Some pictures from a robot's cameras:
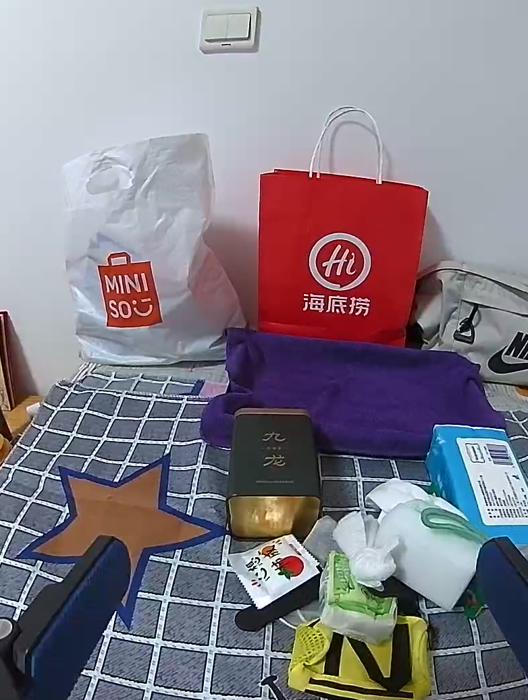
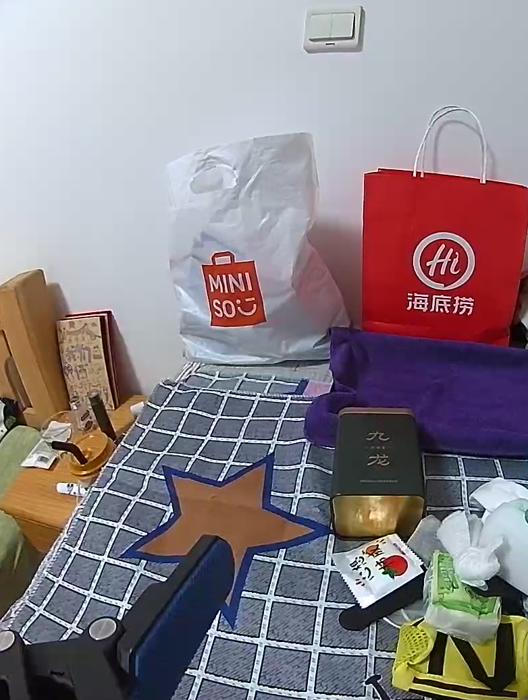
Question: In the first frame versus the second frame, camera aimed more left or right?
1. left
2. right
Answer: 2. right

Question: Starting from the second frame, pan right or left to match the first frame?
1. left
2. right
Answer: 2. right

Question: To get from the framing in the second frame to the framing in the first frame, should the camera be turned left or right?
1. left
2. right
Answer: 2. right

